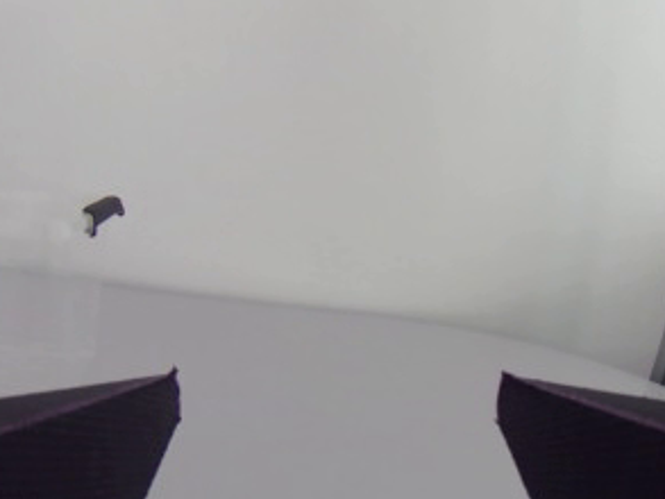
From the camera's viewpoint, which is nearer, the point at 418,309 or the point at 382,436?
the point at 382,436

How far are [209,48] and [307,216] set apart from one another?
30.2cm

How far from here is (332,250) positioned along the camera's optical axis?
0.804m

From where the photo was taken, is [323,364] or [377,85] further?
[377,85]

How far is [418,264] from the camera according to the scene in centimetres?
81.3

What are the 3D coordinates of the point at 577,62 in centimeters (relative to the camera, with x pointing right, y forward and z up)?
(40.6, 75.2, 31.4)

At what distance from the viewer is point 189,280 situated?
0.805 metres

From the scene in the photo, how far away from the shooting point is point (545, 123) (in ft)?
2.534

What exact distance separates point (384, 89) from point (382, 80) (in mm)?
15

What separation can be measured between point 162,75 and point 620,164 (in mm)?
773

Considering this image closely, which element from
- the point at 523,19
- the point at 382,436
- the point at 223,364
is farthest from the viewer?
the point at 523,19

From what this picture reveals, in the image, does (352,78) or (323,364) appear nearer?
(323,364)

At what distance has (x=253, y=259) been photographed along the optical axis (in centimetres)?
80.3

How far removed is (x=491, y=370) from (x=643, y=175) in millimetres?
484

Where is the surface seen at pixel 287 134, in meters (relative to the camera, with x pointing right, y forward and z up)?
(-0.069, 0.765, 0.173)

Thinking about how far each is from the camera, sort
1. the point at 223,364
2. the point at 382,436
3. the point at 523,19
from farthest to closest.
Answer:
the point at 523,19 > the point at 223,364 > the point at 382,436

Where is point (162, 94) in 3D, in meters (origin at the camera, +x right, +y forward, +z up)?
(-0.263, 0.744, 0.240)

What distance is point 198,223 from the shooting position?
788 mm

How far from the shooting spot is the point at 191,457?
15.04 inches

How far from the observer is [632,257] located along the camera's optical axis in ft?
2.709

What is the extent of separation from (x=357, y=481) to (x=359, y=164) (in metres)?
0.507

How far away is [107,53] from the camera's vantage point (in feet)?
2.379

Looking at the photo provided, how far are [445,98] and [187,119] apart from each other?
39.8 centimetres
